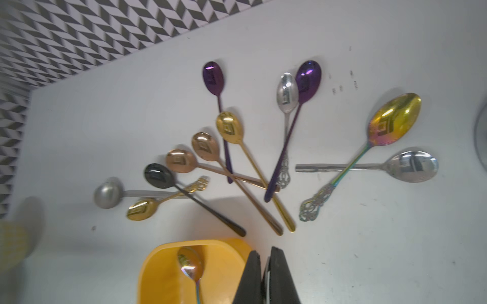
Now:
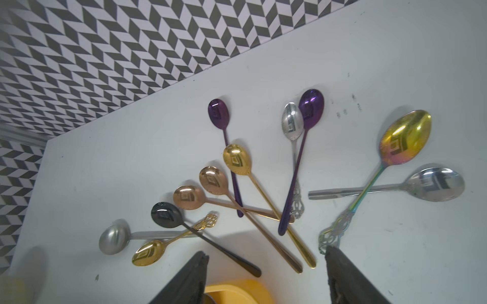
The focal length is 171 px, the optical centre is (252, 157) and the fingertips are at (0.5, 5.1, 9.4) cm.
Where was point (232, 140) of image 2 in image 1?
[225, 107]
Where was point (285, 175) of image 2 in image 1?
[275, 147]
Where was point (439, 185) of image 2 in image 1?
[414, 167]
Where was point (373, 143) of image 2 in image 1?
[363, 123]
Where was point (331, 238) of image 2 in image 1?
[311, 208]
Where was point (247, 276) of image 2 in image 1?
[233, 235]
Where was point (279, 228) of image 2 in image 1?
[265, 196]
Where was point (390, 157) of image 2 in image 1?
[376, 138]
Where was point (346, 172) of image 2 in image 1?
[333, 149]
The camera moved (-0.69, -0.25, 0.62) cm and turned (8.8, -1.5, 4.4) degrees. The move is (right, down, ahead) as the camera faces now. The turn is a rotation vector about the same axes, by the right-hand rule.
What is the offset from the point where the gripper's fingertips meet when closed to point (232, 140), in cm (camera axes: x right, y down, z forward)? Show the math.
Match in image 1: (225, 107)
Lens distortion: small
With the camera's turn undone = (225, 107) rotated by (-8.8, 1.5, -4.4) degrees = (228, 137)
Parallax in x = 228 - 232 = -4 px, too small to triangulate
Depth by eye: about 31.7 cm
Right of the camera = (x - centre x) * depth / focal length = (232 - 252) * 31.7 / 171 = -3.7 cm
Down from the camera = (y - centre y) * depth / focal length = (140 - 157) * 31.7 / 171 = -3.2 cm
From the fingertips = (right, down, depth) - fingertips = (-3.7, -3.2, 31.7) - (0.5, 5.1, 9.4) = (-4.2, -8.3, 22.3) cm
Between the fingers? no
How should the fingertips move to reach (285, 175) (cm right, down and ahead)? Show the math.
Match in image 1: (275, 147)
Lens distortion: small
With the camera's turn undone = (275, 147) rotated by (-8.8, 1.5, -4.4) degrees = (280, 171)
Parallax in x = 280 - 285 = -5 px, too small to triangulate
Depth by eye: about 26.8 cm
Right of the camera: about 5.2 cm
Down from the camera: about 2.5 cm
From the fingertips = (right, down, depth) - fingertips = (5.2, 2.5, 26.8) - (0.5, 5.1, 9.4) = (4.7, -2.6, 17.4) cm
Between the fingers? no
